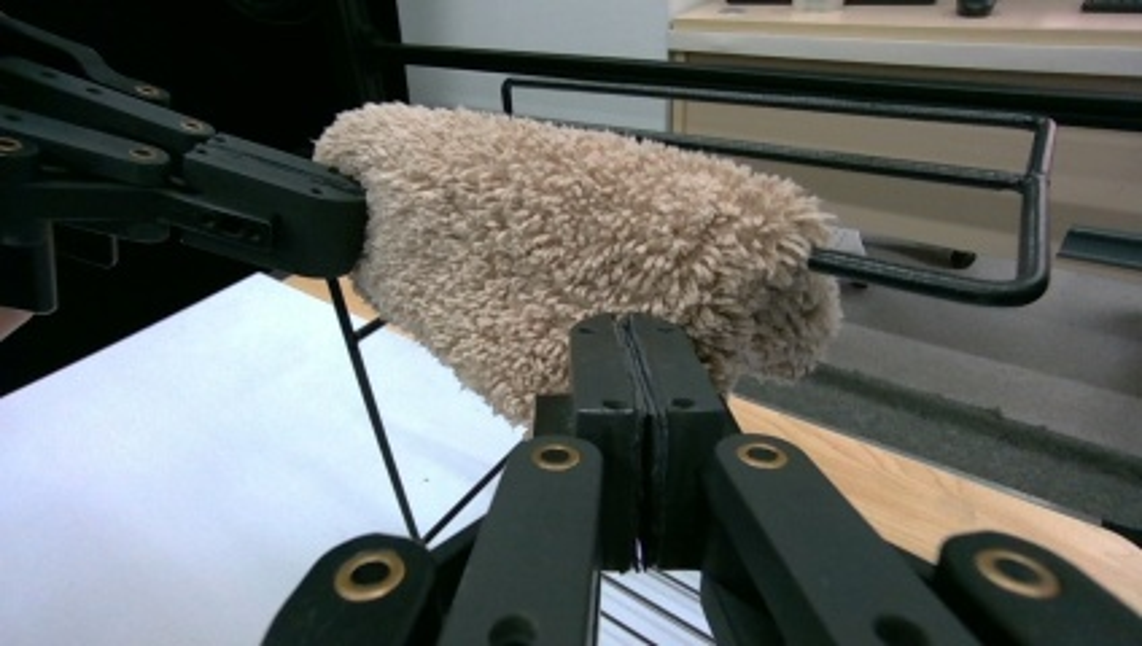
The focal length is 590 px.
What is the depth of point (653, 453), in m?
0.078
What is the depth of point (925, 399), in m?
1.297
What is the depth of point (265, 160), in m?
0.151
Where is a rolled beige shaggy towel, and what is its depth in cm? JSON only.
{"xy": [566, 230], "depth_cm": 12.4}
